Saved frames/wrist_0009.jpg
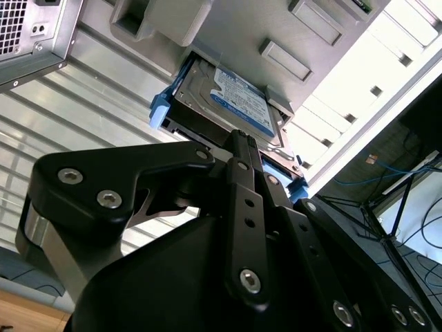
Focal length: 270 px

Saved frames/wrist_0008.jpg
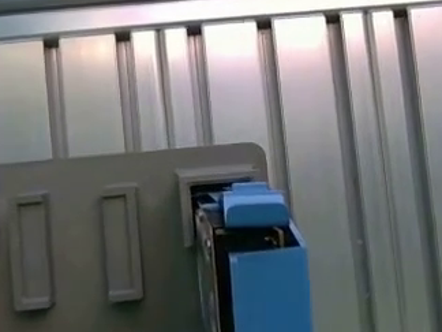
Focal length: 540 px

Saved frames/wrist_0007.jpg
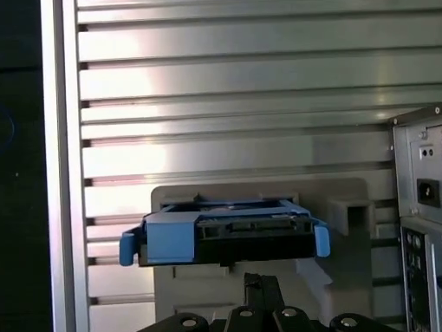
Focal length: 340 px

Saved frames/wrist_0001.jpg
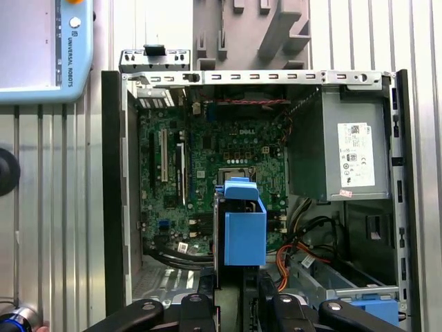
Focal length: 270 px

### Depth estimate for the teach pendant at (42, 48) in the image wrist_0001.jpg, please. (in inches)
17.3 inches

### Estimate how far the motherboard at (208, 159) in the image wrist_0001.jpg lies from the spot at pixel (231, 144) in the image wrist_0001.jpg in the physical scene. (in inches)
1.8 inches

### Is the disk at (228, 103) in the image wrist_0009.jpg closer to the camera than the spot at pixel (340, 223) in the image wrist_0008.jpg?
yes

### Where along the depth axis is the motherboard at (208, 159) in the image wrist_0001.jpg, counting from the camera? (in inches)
18.1 inches

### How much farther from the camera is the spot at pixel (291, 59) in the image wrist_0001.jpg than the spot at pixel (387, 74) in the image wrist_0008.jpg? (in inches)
7.2 inches

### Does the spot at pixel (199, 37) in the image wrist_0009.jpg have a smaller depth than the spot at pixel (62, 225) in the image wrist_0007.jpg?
yes

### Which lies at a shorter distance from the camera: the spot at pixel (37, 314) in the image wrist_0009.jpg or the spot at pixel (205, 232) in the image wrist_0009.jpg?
the spot at pixel (205, 232) in the image wrist_0009.jpg

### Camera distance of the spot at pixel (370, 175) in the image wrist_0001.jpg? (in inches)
13.0 inches

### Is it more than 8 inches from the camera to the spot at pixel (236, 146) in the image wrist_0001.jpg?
yes

